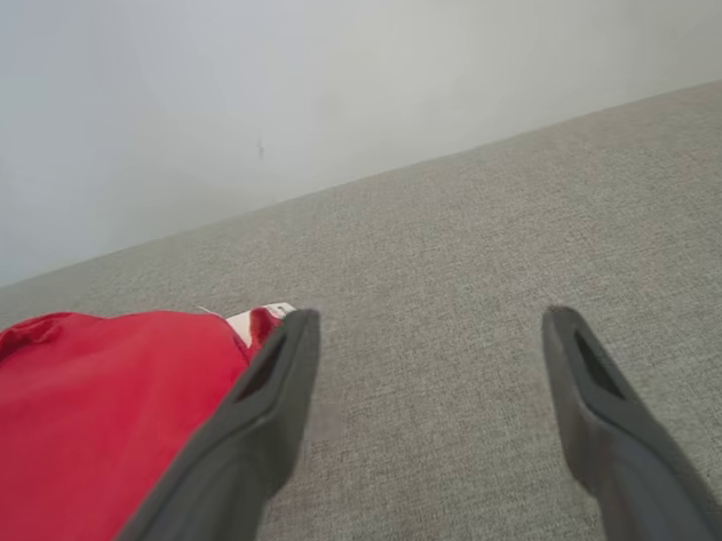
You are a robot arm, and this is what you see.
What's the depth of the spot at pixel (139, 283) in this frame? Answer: 36.9 centimeters
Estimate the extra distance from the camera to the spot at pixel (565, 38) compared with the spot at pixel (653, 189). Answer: 22.8 centimeters
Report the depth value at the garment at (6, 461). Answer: 22.6 centimeters
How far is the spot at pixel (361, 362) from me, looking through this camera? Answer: 23.3 centimeters
